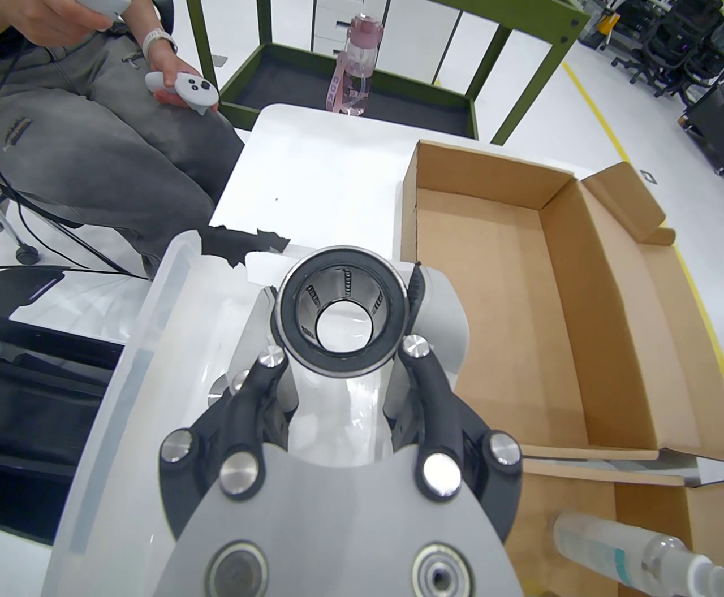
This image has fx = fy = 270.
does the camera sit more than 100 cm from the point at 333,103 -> no
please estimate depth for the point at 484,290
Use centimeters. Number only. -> 31.3
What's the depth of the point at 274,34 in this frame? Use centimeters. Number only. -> 170.7
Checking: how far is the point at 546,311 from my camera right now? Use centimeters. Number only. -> 31.0
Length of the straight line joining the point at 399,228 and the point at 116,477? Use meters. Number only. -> 0.366
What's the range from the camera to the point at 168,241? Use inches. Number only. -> 18.4
